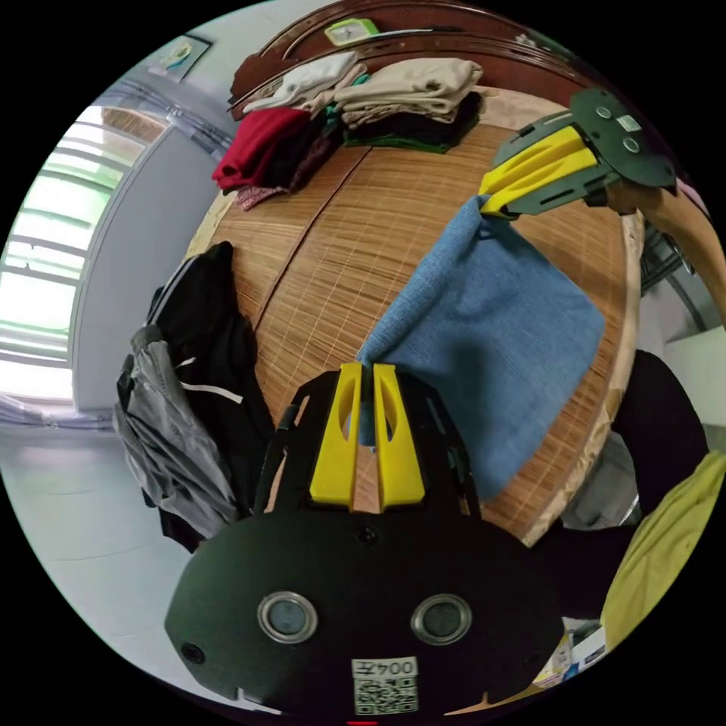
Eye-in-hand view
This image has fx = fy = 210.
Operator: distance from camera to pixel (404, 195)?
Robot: 17.4 in
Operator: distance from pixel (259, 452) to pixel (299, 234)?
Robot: 24.8 in
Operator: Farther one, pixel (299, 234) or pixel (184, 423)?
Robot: pixel (299, 234)
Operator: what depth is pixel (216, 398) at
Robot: 19.8 in
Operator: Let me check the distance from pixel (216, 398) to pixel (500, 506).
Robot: 28.2 in
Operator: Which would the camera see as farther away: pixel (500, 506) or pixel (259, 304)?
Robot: pixel (259, 304)
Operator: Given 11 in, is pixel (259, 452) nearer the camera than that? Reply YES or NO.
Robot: NO
